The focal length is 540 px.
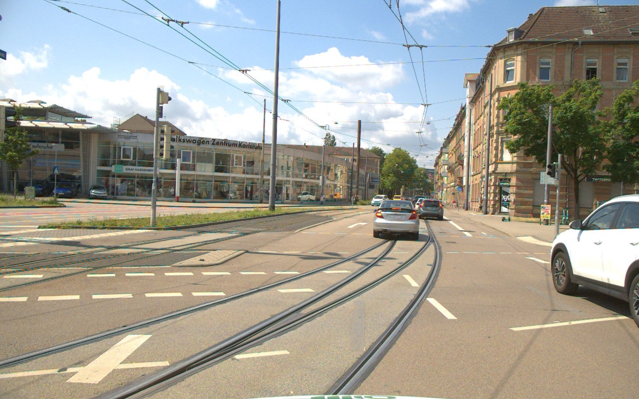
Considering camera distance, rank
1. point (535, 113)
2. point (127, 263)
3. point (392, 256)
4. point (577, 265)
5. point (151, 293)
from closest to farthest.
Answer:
point (151, 293) → point (577, 265) → point (127, 263) → point (392, 256) → point (535, 113)

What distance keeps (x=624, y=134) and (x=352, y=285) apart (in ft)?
136

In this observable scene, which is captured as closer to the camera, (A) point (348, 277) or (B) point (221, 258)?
(A) point (348, 277)

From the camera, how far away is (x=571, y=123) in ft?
128

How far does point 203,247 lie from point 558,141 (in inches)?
1378

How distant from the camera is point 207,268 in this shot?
33.5 ft

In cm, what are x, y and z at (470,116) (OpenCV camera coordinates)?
(2131, -1113, 7567)

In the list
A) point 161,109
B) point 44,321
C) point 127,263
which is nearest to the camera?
point 44,321

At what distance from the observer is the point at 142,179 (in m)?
61.5

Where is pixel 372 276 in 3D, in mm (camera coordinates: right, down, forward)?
(1005, 1383, 10150)

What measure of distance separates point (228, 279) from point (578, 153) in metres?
38.7

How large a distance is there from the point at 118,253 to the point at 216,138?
53808mm

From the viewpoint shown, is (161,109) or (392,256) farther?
(161,109)

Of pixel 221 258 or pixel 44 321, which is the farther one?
pixel 221 258

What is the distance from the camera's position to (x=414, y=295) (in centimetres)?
836

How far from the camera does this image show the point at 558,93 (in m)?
41.5

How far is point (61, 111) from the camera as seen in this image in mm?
67261

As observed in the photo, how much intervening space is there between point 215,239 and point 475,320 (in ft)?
34.9

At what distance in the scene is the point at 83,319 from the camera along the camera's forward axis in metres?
6.21

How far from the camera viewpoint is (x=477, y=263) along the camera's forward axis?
12476 millimetres

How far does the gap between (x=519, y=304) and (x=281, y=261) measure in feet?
18.1

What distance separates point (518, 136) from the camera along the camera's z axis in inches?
1669

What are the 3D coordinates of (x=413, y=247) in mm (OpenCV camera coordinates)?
(2789, 1353, 15867)
